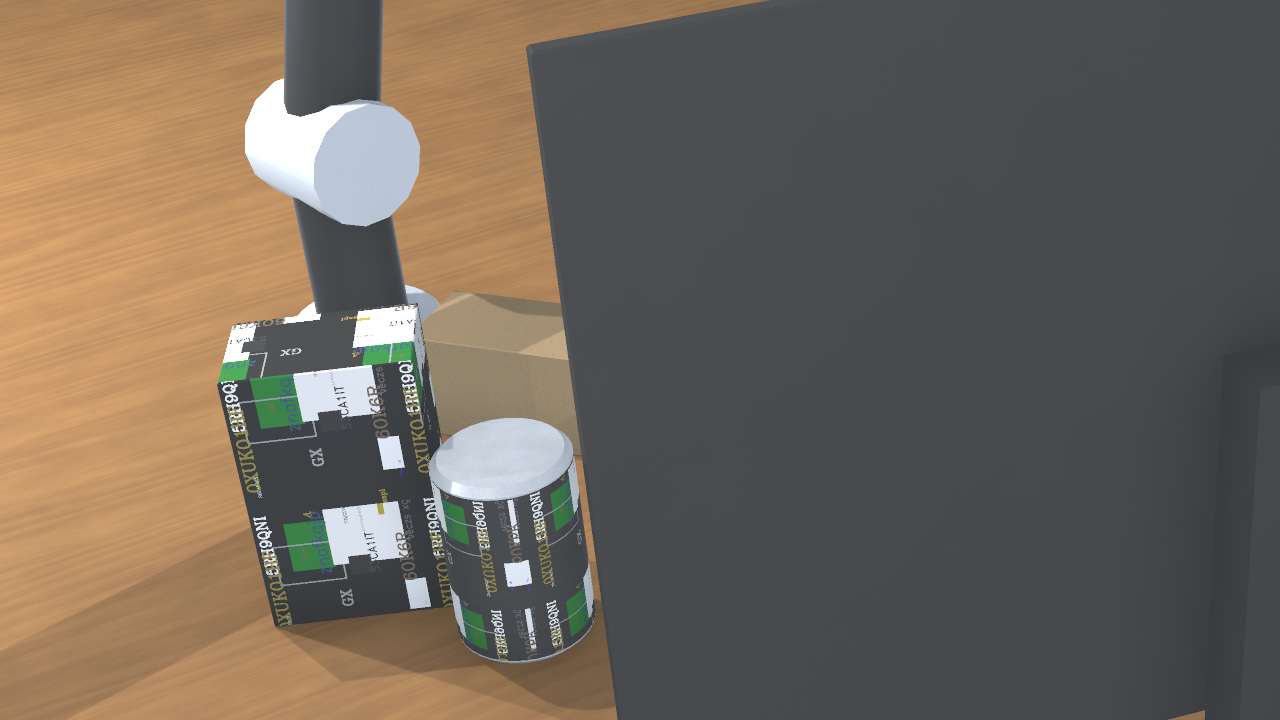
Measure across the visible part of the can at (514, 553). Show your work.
Actual size ≈ 12.7 cm
Edge pixels: (495, 419), (530, 662)
Size in pixels = sqrt((530 - 495)^2 + (662 - 419)^2) = 246 px
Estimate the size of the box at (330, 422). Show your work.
Actual size ≈ 16.7 cm
Edge pixels: (318, 314), (353, 617)
Size in pixels = sqrt((353 - 318)^2 + (617 - 314)^2) = 305 px
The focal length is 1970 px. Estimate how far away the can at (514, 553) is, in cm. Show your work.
Distance = focal length * actual size / size in pixels = 1970 * 12.7 / 246 = 101.7 cm
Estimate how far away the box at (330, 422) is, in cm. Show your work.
Distance = focal length * actual size / size in pixels = 1970 * 16.7 / 305 = 107.9 cm
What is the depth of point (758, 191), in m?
0.611
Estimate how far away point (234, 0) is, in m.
2.032
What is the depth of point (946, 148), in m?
0.620
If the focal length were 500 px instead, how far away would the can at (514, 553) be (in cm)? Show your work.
Distance = focal length * actual size / size in pixels = 500 * 12.7 / 246 = 25.8 cm
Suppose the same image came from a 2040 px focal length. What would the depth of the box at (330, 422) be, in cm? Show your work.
Distance = focal length * actual size / size in pixels = 2040 * 16.7 / 305 = 111.7 cm
